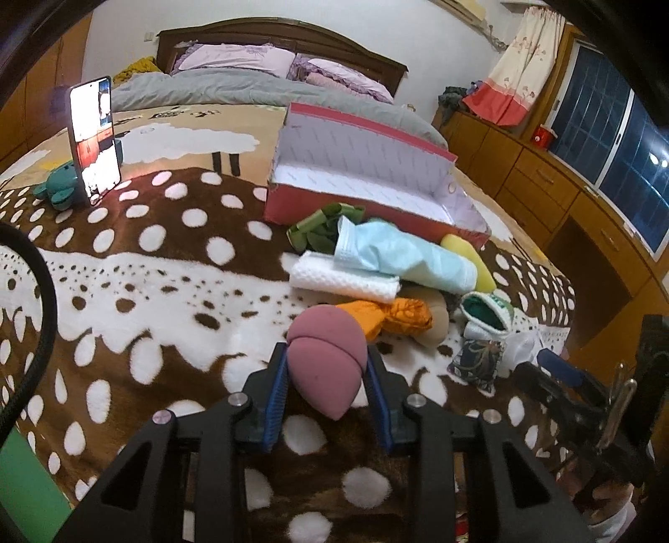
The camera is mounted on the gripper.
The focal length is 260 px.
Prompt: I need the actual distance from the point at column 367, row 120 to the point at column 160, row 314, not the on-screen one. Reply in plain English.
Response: The 3D distance between the point at column 367, row 120 and the point at column 160, row 314 comes to 13.5 inches.

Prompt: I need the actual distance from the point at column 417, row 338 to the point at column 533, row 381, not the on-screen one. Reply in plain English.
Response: The 3D distance between the point at column 417, row 338 and the point at column 533, row 381 comes to 4.0 inches.

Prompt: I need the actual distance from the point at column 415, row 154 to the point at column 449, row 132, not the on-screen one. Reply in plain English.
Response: The 3D distance between the point at column 415, row 154 and the point at column 449, row 132 comes to 79.7 inches.

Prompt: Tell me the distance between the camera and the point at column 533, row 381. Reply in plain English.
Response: The camera's distance to the point at column 533, row 381 comes out to 5.0 inches.

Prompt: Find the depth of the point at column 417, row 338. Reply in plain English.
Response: The point at column 417, row 338 appears at a camera distance of 7.5 inches.

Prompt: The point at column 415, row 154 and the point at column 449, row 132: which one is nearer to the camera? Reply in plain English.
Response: In the comparison between the point at column 415, row 154 and the point at column 449, row 132, the closer to the camera is the point at column 415, row 154.

